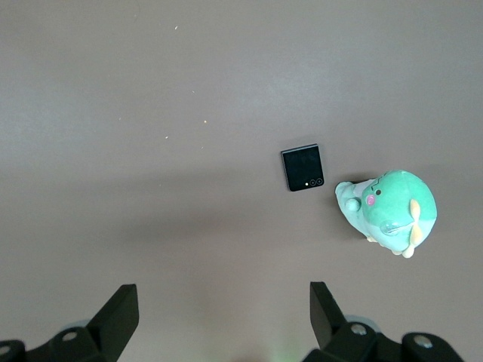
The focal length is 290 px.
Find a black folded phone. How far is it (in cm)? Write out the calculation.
Position in the image: (302, 168)
Edges: (298, 147), (307, 188)
Size in the image = √((307 − 298)² + (188 − 147)²) = 42 px
True size ≈ 8.3 cm
Depth = focal length × true size / size in the image = 290 × 8.3 / 42 = 57.3 cm
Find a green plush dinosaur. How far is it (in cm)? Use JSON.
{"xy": [389, 209], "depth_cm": 42.8}
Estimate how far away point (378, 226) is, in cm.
44.6
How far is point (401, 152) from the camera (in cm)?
56.7
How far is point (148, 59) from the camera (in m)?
0.546
